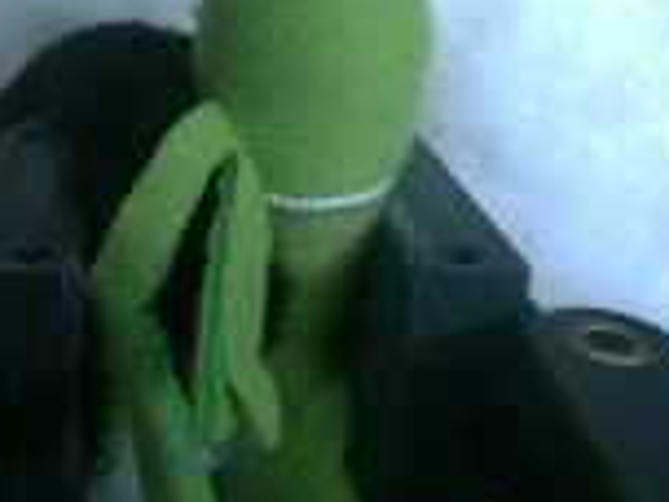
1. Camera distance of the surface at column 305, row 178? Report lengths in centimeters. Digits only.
8.3
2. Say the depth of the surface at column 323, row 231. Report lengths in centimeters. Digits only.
8.6
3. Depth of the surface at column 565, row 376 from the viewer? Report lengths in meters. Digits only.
0.073
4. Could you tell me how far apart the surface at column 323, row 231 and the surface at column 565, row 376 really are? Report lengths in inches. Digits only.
0.9
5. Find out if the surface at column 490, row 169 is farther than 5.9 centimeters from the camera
Yes
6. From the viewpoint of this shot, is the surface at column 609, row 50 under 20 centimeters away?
Yes
